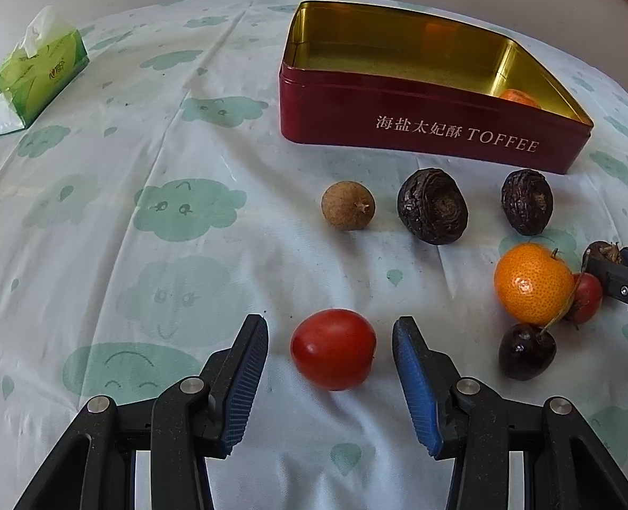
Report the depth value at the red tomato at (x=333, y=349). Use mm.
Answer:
107 mm
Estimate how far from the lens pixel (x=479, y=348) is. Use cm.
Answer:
13.1 cm
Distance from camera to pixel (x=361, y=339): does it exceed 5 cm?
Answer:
yes
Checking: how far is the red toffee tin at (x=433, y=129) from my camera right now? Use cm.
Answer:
18.3 cm
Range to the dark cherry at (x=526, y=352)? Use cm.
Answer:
10.9 cm
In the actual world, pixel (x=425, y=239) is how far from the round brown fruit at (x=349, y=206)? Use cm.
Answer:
4.1 cm
